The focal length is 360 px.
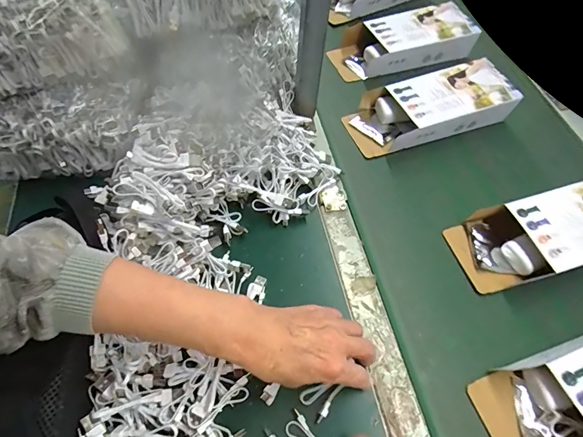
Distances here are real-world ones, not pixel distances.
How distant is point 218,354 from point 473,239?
0.356m

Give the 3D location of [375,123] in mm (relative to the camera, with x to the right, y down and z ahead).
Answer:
(135, -154, 581)

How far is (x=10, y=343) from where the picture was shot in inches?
11.03

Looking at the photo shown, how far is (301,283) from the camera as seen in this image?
428 mm

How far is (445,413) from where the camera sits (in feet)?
1.200

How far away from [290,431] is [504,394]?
22.7 centimetres

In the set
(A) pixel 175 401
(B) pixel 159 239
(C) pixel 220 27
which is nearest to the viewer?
(A) pixel 175 401

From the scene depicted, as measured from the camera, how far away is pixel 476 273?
0.446 m

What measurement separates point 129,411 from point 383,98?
520 millimetres

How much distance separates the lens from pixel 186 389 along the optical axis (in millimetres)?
349

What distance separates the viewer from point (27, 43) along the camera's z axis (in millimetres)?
396

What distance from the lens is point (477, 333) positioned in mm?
413

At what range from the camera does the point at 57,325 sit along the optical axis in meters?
0.294

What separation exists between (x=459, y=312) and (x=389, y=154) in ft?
0.795

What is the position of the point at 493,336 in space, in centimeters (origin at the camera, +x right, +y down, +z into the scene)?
(23.0, 13.4, 40.9)

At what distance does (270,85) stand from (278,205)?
0.682ft

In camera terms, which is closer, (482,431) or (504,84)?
(482,431)

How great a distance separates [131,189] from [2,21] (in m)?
0.231

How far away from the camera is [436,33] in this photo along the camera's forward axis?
2.037ft

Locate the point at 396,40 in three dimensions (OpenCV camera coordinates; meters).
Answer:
(0.177, -0.300, 0.608)

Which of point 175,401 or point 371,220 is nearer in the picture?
point 175,401

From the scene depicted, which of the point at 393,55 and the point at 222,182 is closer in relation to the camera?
the point at 222,182

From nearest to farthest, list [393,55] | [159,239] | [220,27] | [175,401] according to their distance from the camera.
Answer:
[175,401] < [159,239] < [220,27] < [393,55]
